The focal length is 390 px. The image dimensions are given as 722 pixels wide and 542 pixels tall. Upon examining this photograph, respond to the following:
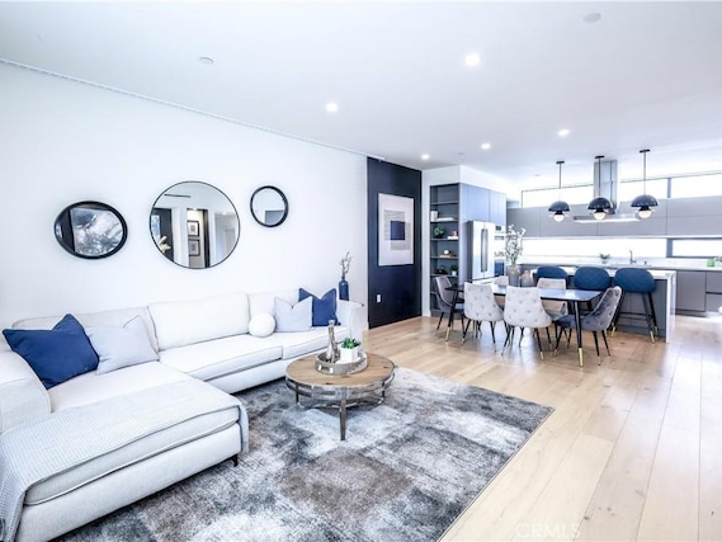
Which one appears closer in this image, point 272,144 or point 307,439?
point 307,439

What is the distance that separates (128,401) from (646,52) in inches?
162

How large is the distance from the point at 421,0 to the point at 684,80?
2581 mm

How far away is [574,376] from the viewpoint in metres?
3.94

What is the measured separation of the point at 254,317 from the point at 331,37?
2.66 m

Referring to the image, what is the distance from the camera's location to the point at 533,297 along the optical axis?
4477mm

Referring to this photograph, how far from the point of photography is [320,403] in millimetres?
3272

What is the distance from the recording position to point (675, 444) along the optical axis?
259 centimetres

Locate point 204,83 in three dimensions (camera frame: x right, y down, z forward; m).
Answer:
(-1.32, -1.59, 3.28)

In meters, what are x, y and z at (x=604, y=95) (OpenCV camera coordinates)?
(2.25, -1.62, 3.56)

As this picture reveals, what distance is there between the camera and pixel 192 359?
3.15 m

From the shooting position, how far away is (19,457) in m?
1.72

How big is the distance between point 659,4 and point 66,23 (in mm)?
3524

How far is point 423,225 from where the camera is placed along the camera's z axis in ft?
24.1

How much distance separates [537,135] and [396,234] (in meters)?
2.70

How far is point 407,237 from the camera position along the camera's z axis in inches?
277

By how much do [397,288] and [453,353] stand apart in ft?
7.27

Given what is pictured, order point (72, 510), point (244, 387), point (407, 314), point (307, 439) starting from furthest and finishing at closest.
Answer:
point (407, 314) → point (244, 387) → point (307, 439) → point (72, 510)

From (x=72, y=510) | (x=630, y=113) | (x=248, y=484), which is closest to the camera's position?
(x=72, y=510)

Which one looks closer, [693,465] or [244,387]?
[693,465]

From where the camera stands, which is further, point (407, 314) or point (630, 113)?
point (407, 314)

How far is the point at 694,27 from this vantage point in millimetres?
2428

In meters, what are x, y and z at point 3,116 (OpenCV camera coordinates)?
(-2.68, -1.16, 2.90)
